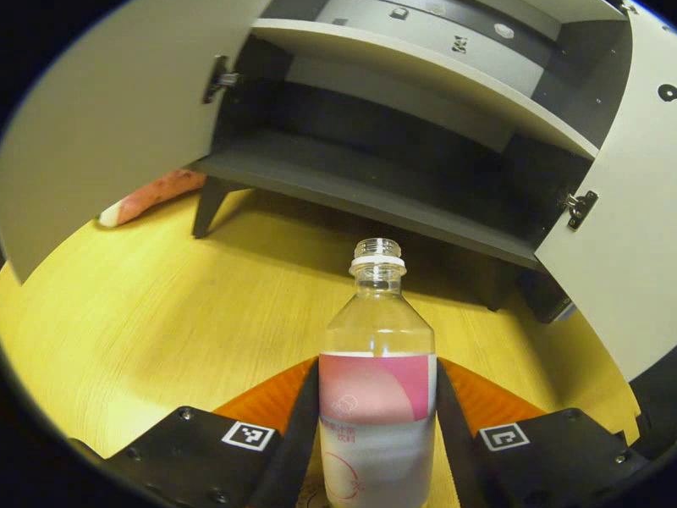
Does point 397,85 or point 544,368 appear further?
point 397,85

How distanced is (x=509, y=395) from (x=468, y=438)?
3.5cm

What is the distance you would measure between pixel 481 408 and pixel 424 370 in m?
0.034

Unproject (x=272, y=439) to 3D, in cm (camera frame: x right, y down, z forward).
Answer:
(-2.5, 6.8, 6.7)

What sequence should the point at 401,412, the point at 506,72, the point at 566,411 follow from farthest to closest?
the point at 506,72, the point at 401,412, the point at 566,411

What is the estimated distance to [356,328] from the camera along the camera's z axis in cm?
11.6

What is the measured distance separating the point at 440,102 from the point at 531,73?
190mm

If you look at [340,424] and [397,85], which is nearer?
[340,424]

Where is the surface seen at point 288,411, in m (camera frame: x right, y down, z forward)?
(-0.023, 0.072, 0.092)

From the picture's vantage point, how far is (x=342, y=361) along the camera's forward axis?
0.363 feet

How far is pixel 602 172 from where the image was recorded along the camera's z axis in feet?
0.454

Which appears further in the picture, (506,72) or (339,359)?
(506,72)

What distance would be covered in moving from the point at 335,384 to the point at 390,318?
0.043m

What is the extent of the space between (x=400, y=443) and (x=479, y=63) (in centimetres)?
51.0

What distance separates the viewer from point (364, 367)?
105 mm

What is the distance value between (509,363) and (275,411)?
22.8 cm

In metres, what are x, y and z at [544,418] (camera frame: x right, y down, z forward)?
(0.068, 0.067, 0.056)

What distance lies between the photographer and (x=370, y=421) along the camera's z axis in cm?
9.5

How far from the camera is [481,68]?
283 millimetres

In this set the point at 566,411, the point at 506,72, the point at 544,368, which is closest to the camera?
the point at 566,411

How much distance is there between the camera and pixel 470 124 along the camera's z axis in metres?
0.347

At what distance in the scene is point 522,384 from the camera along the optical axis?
18.3cm

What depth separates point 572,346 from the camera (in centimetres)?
23.5
